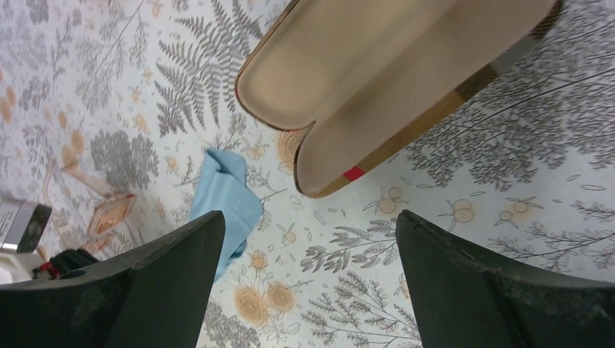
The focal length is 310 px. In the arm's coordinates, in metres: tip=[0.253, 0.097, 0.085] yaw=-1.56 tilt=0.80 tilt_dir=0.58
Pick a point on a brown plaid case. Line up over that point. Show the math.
Brown plaid case: at (496, 68)
Where the gripper would land: (367, 179)
Offset right in the picture ≈ 0.071 m
Offset up in the picture ≈ 0.065 m
Picture right, in the arm's axes = (cos(yaw), sin(yaw)) = (cos(-1.56), sin(-1.56)) = (0.011, -1.000)
Picture up, in the arm's axes = (-sin(yaw), cos(yaw)) = (1.000, 0.011)
Move = offset right × picture right + offset up × picture up = 0.071 × (0.011, -1.000) + 0.065 × (1.000, 0.011) = (0.066, -0.070) m
Target = tip + move = (0.253, 0.097) + (0.066, -0.070) = (0.319, 0.027) m
Length of the move = √(0.066² + (-0.070)²) = 0.096 m
Lined up before the move (within 0.02 m)? 0.096 ≥ 0.02, so no
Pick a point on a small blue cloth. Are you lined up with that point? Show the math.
Small blue cloth: at (223, 195)
Where the gripper would land: (367, 179)
Offset right in the picture ≈ -0.138 m
Offset up in the picture ≈ -0.030 m
Picture right, in the arm's axes = (cos(yaw), sin(yaw)) = (cos(-1.56), sin(-1.56)) = (0.011, -1.000)
Picture up, in the arm's axes = (-sin(yaw), cos(yaw)) = (1.000, 0.011)
Move = offset right × picture right + offset up × picture up = -0.138 × (0.011, -1.000) + (-0.030) × (1.000, 0.011) = (-0.032, 0.138) m
Target = tip + move = (0.253, 0.097) + (-0.032, 0.138) = (0.221, 0.235) m
Length of the move = √((-0.032)² + 0.138²) = 0.142 m
Lined up (within 0.02 m)? 0.142 ≥ 0.02, so no
